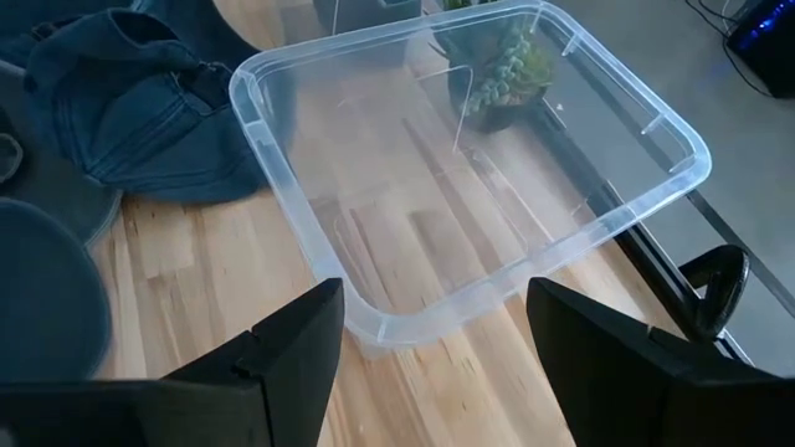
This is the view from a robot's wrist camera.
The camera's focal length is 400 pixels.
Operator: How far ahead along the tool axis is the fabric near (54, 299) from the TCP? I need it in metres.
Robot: 0.141 metres
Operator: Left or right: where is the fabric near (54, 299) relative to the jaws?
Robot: Left
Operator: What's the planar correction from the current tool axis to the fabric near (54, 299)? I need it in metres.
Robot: Left by 0.252 metres, down by 0.089 metres
